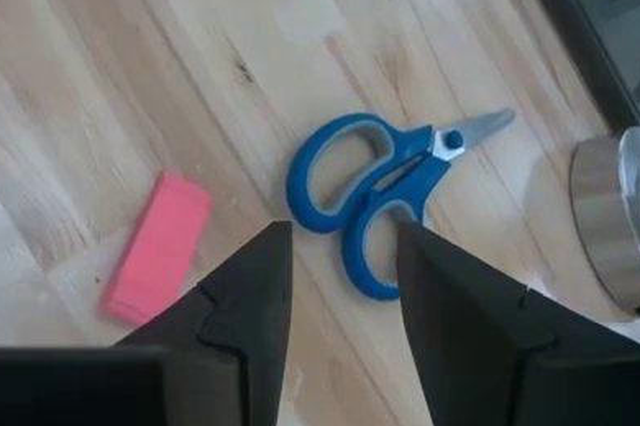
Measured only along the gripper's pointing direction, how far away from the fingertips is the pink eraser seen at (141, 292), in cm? 3.7 cm
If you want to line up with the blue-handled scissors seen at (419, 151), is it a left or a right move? right
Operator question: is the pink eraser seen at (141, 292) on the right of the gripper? no
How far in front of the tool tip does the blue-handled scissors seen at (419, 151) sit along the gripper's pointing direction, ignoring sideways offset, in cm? 13.9 cm
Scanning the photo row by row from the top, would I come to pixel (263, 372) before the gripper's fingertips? no
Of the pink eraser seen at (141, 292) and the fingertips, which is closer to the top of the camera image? the fingertips
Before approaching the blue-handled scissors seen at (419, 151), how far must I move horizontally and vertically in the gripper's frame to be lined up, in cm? right by 4.8 cm, then down by 3.4 cm
